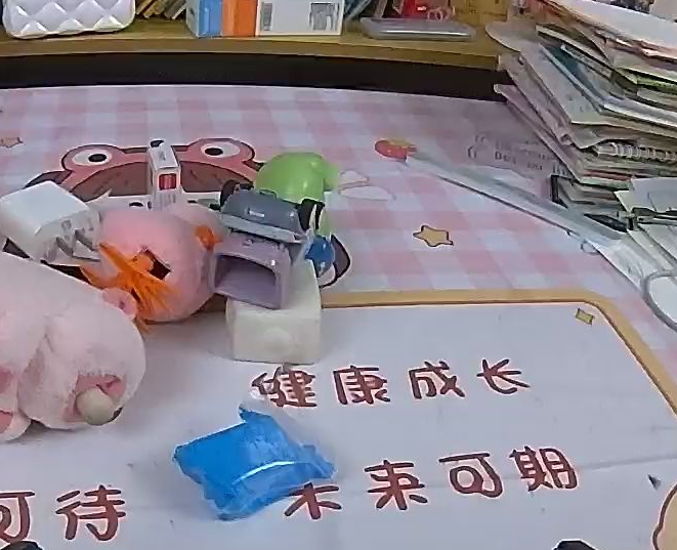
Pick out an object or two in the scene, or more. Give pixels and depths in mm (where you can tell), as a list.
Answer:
- white block (276,336): 363 mm
- blue packet (249,466): 284 mm
- white charger (44,220): 410 mm
- pink round toy (157,261): 360 mm
- green toy (295,179)

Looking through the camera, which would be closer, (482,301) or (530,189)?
(482,301)

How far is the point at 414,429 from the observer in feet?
1.133

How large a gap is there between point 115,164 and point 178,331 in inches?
8.14

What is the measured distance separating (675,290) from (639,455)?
17.9 cm

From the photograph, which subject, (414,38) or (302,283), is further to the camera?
(414,38)

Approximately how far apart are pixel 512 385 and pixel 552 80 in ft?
1.165

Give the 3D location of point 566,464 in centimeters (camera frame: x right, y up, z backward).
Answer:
(10.7, -8.6, -33.8)

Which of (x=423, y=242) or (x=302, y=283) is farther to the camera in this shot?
(x=423, y=242)

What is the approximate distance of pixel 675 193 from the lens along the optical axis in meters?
0.586

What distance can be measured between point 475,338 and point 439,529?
137 mm

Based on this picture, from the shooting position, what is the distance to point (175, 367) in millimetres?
360

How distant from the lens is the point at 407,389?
36.8 centimetres

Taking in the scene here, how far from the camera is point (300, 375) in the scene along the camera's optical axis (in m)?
0.368

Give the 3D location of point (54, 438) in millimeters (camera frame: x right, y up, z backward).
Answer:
(-122, -69, -309)

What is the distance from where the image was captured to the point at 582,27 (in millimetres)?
601

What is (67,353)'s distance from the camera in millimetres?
286

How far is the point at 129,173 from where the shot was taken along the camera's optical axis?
20.81 inches
